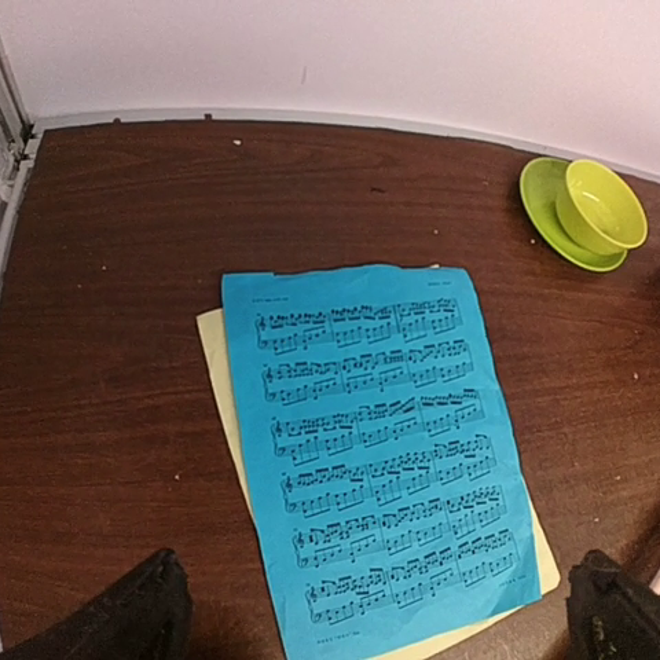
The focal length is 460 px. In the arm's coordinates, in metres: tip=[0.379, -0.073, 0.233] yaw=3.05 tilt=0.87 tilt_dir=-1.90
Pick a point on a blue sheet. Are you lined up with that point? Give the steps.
Blue sheet: at (388, 498)
Spot straight below the gripper: (292, 549)
Offset right in the picture ≈ 0.068 m
Offset up in the picture ≈ 0.038 m
Picture right, in the arm's axes = (cos(yaw), sin(yaw)) = (cos(3.05), sin(3.05)) = (-0.996, 0.091)
Picture up, in the arm's axes = (-sin(yaw), cos(yaw)) = (-0.091, -0.996)
Move = offset right × picture right + offset up × picture up = 0.068 × (-0.996, 0.091) + 0.038 × (-0.091, -0.996) = (-0.071, -0.032) m
Goal = tip + move = (0.379, -0.073) + (-0.071, -0.032) = (0.308, -0.105) m
Length of the move = √((-0.071)² + (-0.032)²) = 0.078 m
Lined up (within 0.02 m)? 0.078 ≥ 0.02, so no
